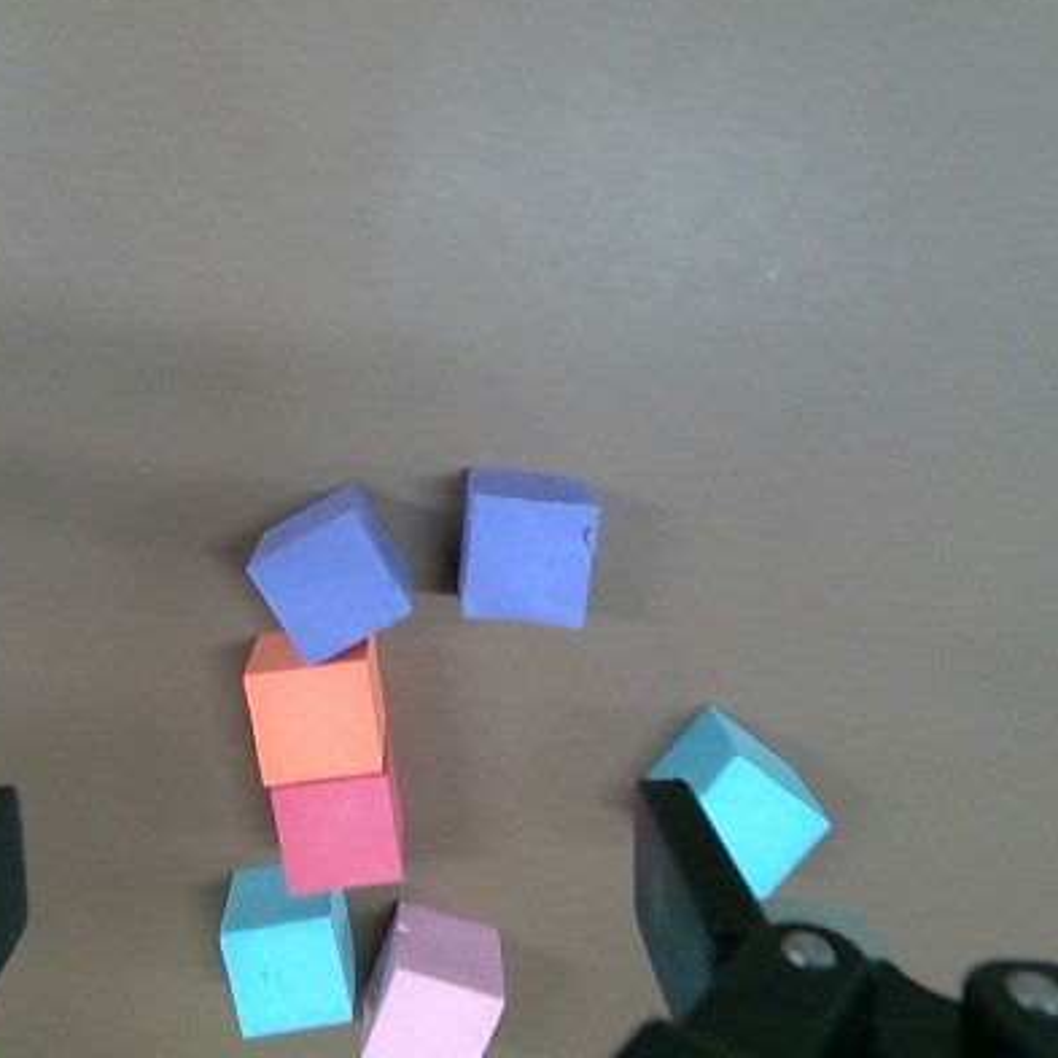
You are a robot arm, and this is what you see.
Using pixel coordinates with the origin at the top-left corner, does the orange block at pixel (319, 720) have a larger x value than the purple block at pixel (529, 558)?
No.

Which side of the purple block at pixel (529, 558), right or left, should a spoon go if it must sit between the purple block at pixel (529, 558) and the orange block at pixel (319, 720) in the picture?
Left.

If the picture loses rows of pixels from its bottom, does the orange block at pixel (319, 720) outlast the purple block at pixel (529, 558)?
No.

